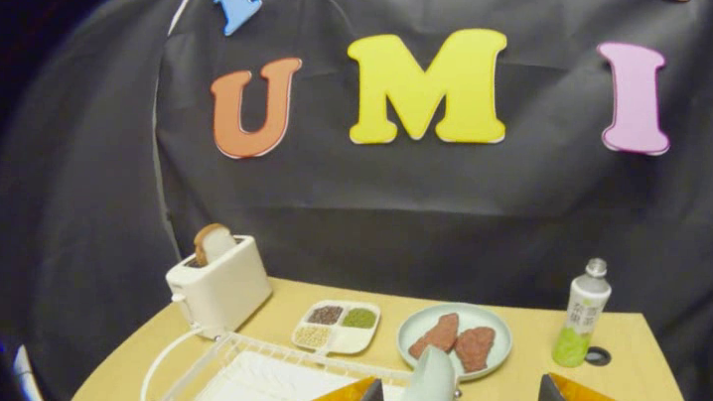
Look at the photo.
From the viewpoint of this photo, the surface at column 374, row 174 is 30.0 in away.
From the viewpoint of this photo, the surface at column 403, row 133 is 28.2 in away.
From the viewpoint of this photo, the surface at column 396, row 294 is 31.9 in away.
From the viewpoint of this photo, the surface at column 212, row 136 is 35.8 in away.
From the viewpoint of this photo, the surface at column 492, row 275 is 27.4 in away.
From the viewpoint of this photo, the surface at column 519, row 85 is 23.3 in away.
